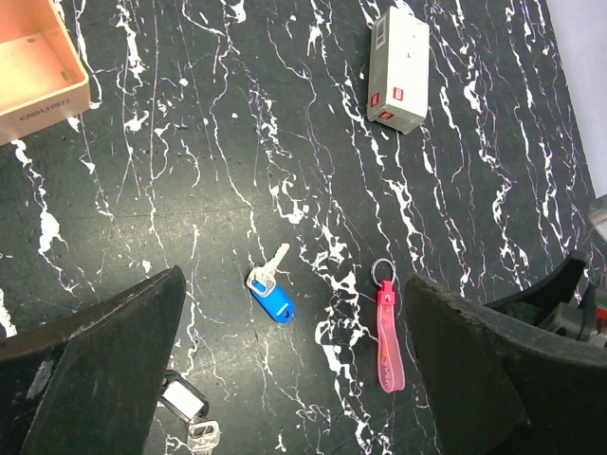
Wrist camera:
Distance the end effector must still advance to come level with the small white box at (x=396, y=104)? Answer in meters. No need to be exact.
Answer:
0.25m.
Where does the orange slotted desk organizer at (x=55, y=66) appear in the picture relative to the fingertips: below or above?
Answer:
Above.
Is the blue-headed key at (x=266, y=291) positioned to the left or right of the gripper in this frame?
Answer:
Left.
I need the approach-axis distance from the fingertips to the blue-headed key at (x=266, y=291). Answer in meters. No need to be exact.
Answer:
0.08m.
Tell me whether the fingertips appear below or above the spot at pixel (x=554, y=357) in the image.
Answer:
Above.
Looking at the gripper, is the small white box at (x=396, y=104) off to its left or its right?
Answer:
Right.
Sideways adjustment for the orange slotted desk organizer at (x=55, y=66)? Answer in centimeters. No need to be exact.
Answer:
17cm left.
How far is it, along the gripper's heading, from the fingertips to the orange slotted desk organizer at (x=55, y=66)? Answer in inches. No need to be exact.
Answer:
7in.
